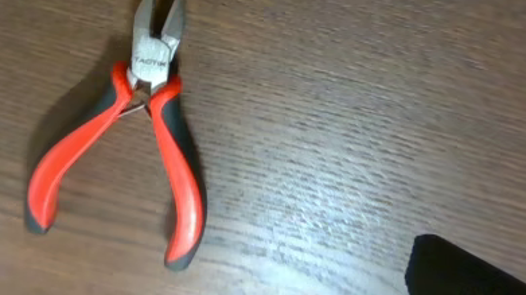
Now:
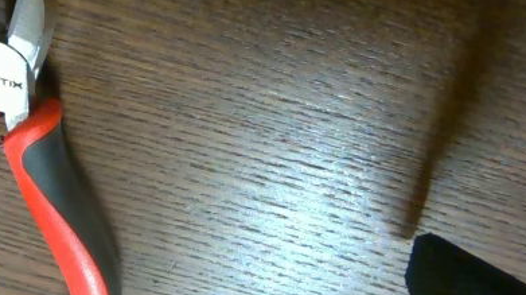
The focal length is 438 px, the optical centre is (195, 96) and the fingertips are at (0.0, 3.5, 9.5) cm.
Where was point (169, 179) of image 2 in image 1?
[243, 129]
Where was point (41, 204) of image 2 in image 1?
[167, 142]
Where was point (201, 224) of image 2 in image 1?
[262, 160]
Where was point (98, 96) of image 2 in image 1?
[202, 73]
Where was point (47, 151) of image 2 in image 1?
[173, 108]
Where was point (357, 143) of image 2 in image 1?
[361, 96]
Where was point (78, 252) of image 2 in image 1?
[187, 177]
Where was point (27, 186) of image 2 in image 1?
[161, 129]
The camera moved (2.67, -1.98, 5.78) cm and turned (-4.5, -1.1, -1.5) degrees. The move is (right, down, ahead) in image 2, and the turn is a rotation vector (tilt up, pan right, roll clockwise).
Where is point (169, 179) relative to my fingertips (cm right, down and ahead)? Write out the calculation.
Match in image 1: (243, 129)
Lens distortion: small
Corrected for the turn = (243, 129) rotated by (4.5, 1.1, 1.5) degrees = (251, 96)
Shift in y = 96 - 179 = -83 px
Pixels from centre = 96 - 96 = 0 px
Depth = (focal length · move down - pixels from centre · move ahead) / shift = (438 · (-1.98) - 0 · 5.78) / (-83) = (-867.24 - 0) / (-83) = -867.24 / (-83) = 10.4 cm
Right of the camera = (x - centre x) · depth / focal length = (169 - 195) · 10.4 / 438 = -0.6 cm
Down from the camera = (y - centre y) · depth / focal length = (179 - 96) · 10.4 / 438 = 2.0 cm
Offset = (right, down, depth) - fingertips = (-0.6, 2.0, 10.4) - (0.0, 3.5, 9.5) = (-0.6, -1.5, 0.9) cm
Is that point where the fingertips would close? maybe
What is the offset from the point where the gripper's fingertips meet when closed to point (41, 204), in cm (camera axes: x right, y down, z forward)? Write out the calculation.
Match in image 1: (167, 142)
Lens distortion: small
Corrected for the turn = (167, 142) rotated by (4.5, 1.1, 1.5) degrees = (175, 107)
Shift in x = 175 - 41 = 134 px
Pixels from centre = 175 - 195 = -20 px
Depth = (focal length · move right - pixels from centre · move ahead) / shift = (438 · 2.67 - (-20) · 5.78) / 134 = (1169.46 - (-115.6)) / 134 = 1285.06 / 134 = 9.6 cm
Right of the camera = (x - centre x) · depth / focal length = (41 - 195) · 9.6 / 438 = -3.4 cm
Down from the camera = (y - centre y) · depth / focal length = (204 - 96) · 9.6 / 438 = 2.4 cm
Offset = (right, down, depth) - fingertips = (-3.4, 2.4, 9.6) - (0.0, 3.5, 9.5) = (-3.4, -1.1, 0.1) cm
Is that point where the fingertips would close? maybe
